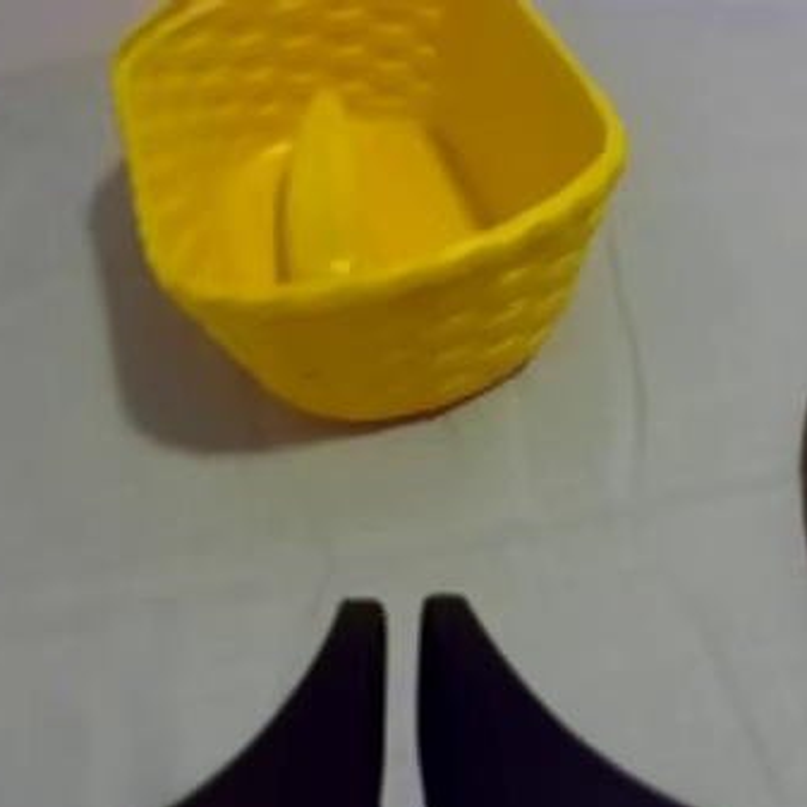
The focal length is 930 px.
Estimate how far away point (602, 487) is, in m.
0.392
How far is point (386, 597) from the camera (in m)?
0.377
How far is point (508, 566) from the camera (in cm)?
37.8
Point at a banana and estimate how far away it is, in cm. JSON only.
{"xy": [324, 190], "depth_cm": 48.1}
